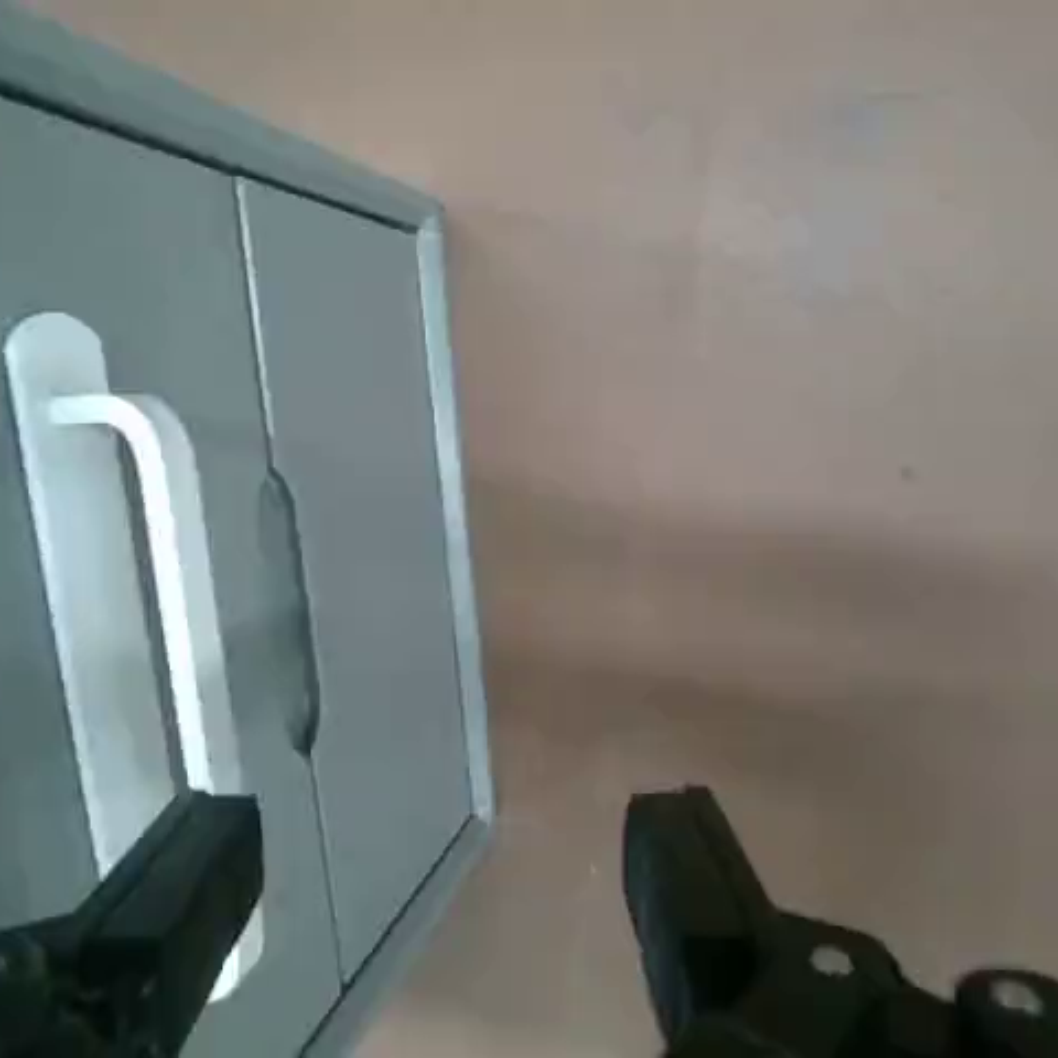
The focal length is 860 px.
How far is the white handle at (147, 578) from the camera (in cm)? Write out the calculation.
Actual size ≈ 4.0 cm
Endpoints: (47, 597), (210, 567)
Apparent size = √((210 − 47)² + (597 − 567)²) = 166 px
Distance = focal length × actual size / apparent size = 860 × 4.0 / 166 = 20.7 cm
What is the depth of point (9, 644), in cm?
19.8
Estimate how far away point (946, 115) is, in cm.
35.9
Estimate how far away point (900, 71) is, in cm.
36.1
